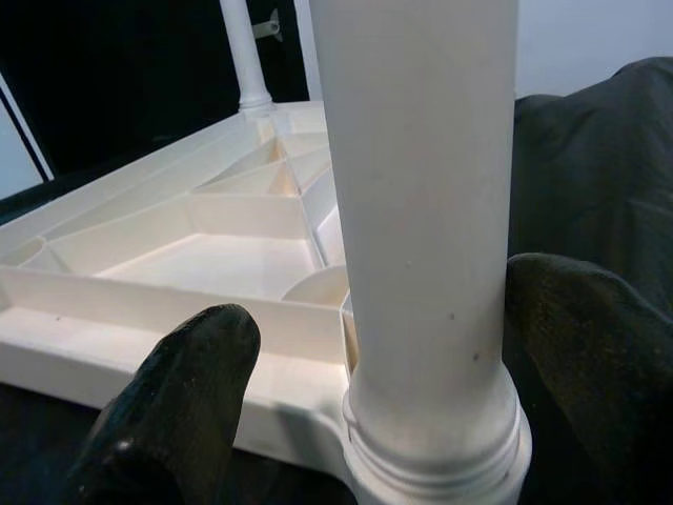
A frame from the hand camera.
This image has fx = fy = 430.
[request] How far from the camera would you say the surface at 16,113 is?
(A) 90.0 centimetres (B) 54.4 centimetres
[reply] A
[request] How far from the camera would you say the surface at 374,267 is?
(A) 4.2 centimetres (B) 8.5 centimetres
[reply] B
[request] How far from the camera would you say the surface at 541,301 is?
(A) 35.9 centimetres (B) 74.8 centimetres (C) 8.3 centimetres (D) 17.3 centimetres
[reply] C
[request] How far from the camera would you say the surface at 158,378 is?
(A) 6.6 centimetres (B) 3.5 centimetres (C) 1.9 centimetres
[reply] A
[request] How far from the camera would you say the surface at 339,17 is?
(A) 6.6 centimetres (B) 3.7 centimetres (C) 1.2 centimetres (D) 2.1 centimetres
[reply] A
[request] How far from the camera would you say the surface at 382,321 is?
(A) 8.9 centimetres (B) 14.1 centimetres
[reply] A
